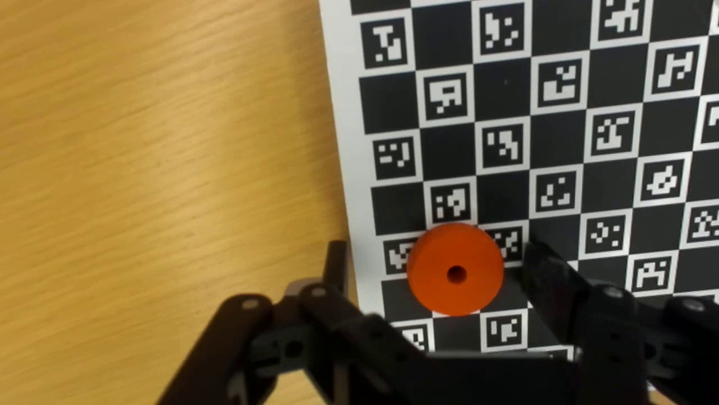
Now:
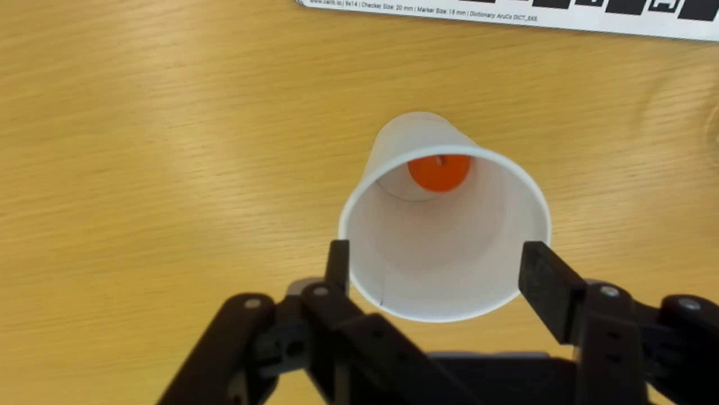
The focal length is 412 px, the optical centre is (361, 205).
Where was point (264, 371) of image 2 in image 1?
on the gripper
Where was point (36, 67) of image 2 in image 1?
out of view
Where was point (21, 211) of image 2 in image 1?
out of view
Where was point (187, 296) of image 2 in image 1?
out of view
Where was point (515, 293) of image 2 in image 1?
moved
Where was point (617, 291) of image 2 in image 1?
on the gripper
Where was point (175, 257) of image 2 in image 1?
out of view
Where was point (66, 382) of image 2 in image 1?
out of view
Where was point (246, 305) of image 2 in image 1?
on the gripper
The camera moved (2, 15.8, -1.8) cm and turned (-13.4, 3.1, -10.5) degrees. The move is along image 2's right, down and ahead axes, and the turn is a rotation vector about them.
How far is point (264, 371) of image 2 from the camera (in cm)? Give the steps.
Match in image 1: it moves with the camera, so can't triangulate
Depth: about 11.2 cm
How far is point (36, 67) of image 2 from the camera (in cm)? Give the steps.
Match in image 1: out of view, so can't triangulate
Depth: about 24.9 cm
